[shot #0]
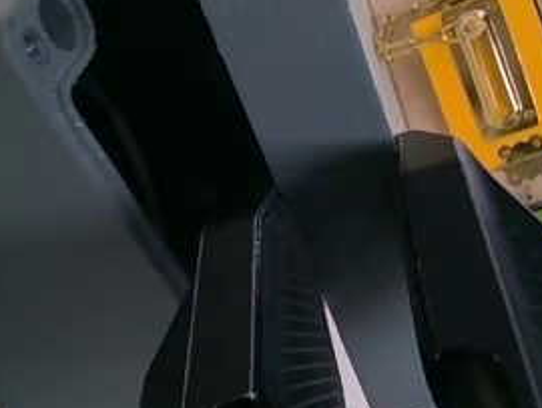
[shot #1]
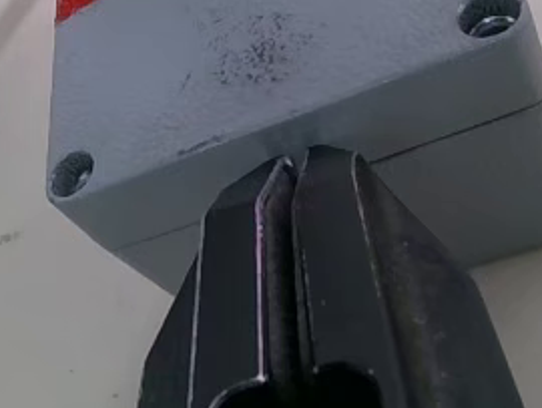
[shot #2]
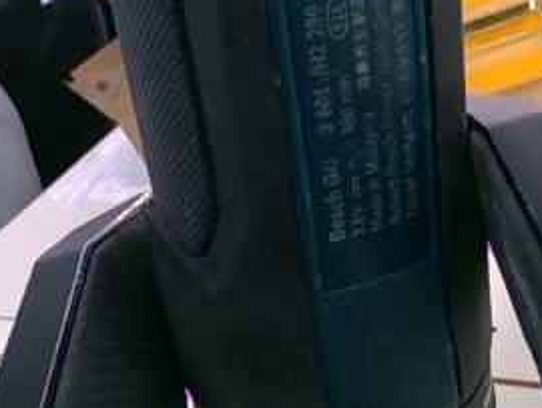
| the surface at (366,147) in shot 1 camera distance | 10 cm |
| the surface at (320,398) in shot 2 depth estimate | 8 cm |
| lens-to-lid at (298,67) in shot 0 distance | 9 cm |
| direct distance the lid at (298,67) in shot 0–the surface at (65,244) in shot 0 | 4 cm |
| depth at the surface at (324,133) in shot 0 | 9 cm |
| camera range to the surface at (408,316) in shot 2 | 8 cm |
